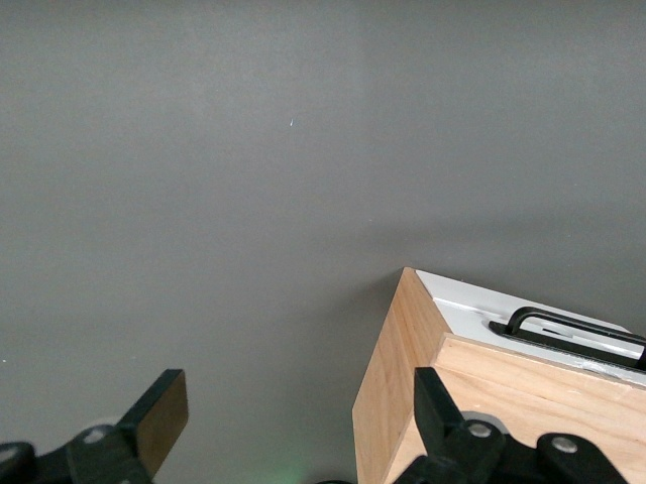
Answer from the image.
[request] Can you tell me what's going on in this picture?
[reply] A robot gripper's two black fingers reach in from the bottom of the view, with a wooden drawer or box that has a white panel and a black handle at the right, against a plain grey surface.
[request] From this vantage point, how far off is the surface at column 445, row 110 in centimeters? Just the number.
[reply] 51.0
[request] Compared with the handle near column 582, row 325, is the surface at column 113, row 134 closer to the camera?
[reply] no
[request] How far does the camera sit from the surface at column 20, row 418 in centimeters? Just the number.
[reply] 65.1
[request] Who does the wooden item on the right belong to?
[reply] The photo can't tell me who owns it.
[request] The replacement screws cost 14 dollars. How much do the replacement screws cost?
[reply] They cost 14 dollars.
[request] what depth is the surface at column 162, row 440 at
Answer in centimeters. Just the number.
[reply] 12.8
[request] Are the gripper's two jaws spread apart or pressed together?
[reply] The two jaws are spread apart.
